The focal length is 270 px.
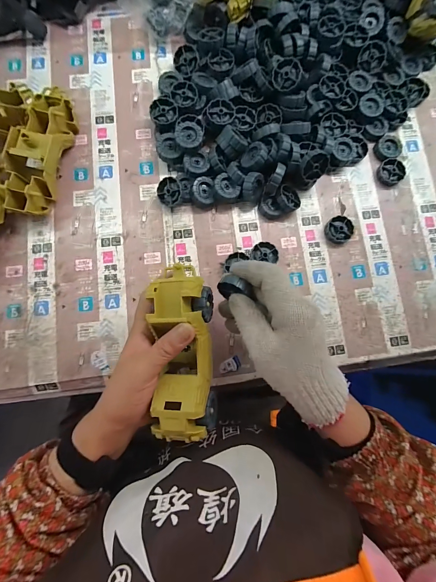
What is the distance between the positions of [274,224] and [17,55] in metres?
0.48

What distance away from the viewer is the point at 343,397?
0.25m

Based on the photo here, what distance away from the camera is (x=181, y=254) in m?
0.38

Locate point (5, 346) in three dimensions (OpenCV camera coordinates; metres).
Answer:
(-0.283, 0.074, 0.358)

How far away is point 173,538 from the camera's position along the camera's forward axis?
0.22 metres

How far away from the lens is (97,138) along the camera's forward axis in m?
0.40

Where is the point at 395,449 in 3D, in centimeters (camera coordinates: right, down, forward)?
(17.1, 15.2, 25.8)

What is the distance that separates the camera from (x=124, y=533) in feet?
0.72

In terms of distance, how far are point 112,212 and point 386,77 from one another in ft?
1.57

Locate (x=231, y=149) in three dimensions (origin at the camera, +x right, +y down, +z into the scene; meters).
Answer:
(0.018, -0.194, 0.367)

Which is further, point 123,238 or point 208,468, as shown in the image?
point 123,238

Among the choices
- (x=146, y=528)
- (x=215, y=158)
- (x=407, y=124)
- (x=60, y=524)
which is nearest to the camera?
(x=146, y=528)

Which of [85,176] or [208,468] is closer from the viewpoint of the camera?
[208,468]

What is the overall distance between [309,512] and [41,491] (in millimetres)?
237

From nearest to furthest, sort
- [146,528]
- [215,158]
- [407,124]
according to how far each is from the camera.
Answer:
1. [146,528]
2. [215,158]
3. [407,124]

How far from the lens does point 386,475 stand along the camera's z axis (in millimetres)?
240

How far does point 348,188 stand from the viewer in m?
0.41

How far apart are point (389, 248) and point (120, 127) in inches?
17.44

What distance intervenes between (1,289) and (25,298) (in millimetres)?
36

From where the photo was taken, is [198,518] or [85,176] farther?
[85,176]

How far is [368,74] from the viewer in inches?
16.32

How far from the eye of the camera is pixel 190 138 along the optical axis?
365 mm

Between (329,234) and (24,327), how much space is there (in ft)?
1.46
